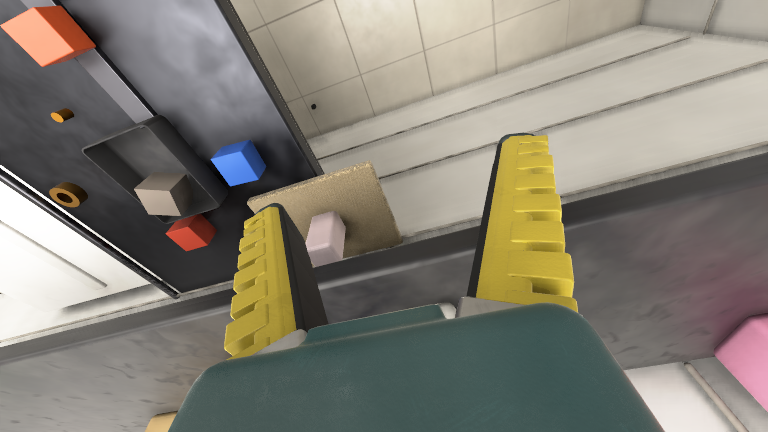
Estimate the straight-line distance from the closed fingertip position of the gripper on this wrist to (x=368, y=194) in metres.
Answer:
0.429

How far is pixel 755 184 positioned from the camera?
17.2 cm

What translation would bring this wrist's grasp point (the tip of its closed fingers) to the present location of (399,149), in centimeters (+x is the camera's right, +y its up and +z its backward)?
(5.6, 24.0, -88.8)

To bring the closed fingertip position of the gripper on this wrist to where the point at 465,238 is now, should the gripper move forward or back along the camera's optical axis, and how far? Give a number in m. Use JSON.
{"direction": "forward", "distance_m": 0.070}

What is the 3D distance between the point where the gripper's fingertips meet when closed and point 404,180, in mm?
732

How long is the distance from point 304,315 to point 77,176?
759 mm

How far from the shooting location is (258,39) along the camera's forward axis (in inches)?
45.36

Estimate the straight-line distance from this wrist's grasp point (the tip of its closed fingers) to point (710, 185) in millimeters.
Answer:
213

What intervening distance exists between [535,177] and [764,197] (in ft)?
0.714

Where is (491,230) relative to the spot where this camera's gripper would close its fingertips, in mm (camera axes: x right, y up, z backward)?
(28, -15, 61)

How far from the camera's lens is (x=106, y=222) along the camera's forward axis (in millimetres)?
622

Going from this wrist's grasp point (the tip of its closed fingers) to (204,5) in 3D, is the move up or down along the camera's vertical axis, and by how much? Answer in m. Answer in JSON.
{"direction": "up", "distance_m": 0.284}

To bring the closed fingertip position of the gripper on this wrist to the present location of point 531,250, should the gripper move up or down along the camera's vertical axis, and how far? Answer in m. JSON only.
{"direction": "down", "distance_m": 0.020}

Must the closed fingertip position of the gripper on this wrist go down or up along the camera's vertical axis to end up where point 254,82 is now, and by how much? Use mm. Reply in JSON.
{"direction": "up", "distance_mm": 208}

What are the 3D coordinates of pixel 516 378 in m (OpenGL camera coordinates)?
(0.019, -0.023, -0.038)

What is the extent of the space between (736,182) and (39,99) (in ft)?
2.822

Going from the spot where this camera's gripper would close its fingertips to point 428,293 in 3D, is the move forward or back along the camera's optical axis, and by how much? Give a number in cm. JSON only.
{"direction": "forward", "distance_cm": 9.3}

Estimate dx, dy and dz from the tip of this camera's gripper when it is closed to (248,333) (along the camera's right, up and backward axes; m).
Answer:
(-0.040, -0.043, 0.065)

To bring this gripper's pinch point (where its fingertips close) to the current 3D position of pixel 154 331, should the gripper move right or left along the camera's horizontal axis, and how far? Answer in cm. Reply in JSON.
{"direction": "left", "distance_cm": 21.9}

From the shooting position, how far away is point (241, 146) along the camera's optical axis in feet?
1.603
